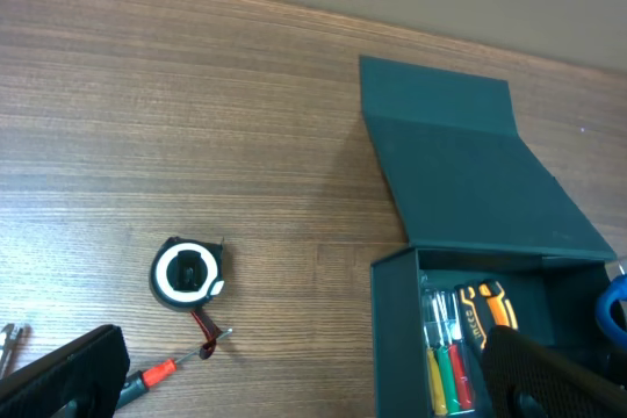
The side of the gripper that the red-handled screwdriver at <139, 382> is on is the left.
Measured in the wrist cam image, the red-handled screwdriver at <139, 382>'s vertical distance from the end effector's aim line is 162 millimetres down.
